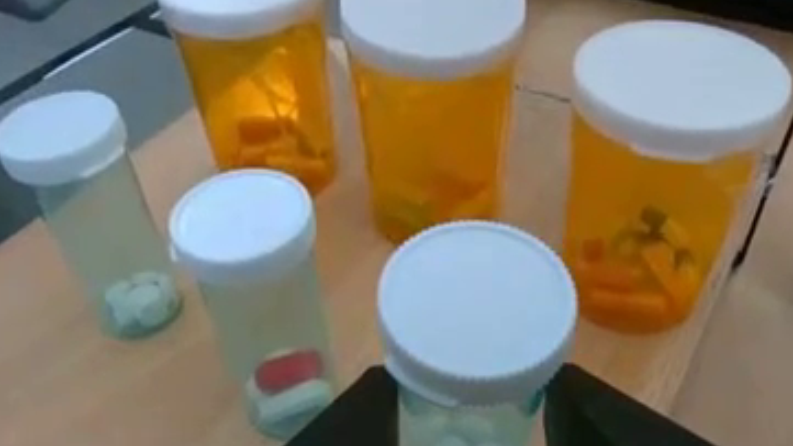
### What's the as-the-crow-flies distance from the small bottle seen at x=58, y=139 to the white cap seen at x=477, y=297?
10.8 cm

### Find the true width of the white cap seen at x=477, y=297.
2.6 cm

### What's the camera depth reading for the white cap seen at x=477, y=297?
9.4 cm

